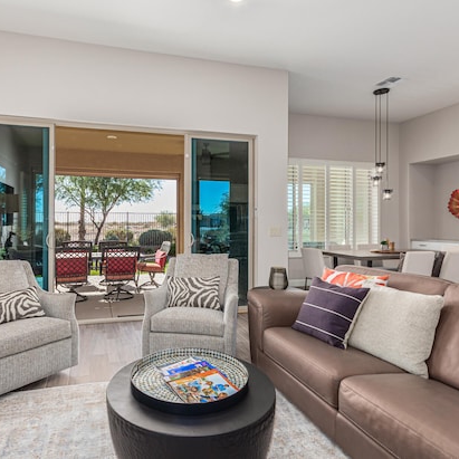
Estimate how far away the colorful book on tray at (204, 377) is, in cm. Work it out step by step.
Opposite edges: (159, 369), (240, 389)
Actual size ~ 37.8 cm
Size in pixels = sqrt((240 - 159)**2 + (389 - 369)**2) = 83 px
Focal length ~ 360 px
Depth = focal length * actual size / size in pixels = 360 * 37.8 / 83 = 164.0 cm
